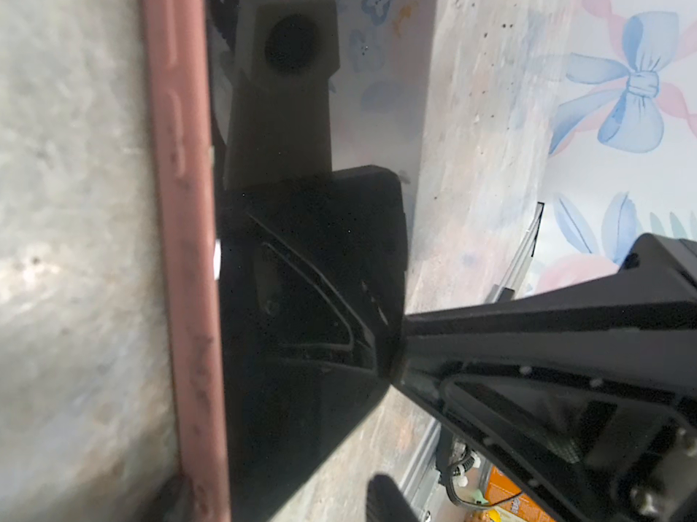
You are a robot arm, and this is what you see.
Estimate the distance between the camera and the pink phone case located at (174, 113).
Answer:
6.4 centimetres.
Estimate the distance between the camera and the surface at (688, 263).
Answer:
16.1 centimetres.
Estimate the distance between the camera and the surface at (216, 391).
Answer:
8.2 centimetres.
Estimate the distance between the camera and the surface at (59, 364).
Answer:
6.3 centimetres.
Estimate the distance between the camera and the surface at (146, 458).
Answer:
8.5 centimetres.
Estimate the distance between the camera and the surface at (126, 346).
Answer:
7.3 centimetres.
